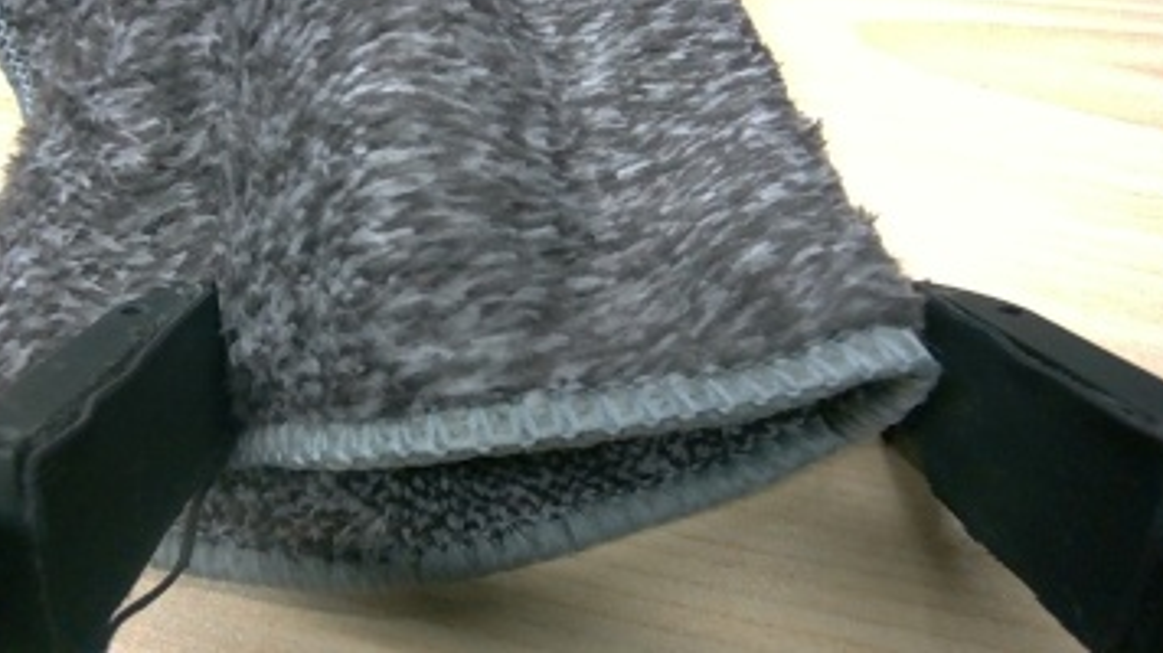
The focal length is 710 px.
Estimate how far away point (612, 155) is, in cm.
9.3
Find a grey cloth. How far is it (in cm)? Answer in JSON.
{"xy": [409, 109], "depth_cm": 7.2}
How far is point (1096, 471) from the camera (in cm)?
6.1
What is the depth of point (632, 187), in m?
0.090
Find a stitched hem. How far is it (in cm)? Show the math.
Location: (877, 354)
Edge pixels: (247, 466), (930, 356)
Size in the image = √((930 - 247)² + (466 - 356)²) = 692 px
True size ≈ 6.9 cm
Distance from the camera = focal length × true size / size in the image = 710 × 6.9 / 692 = 7.1 cm
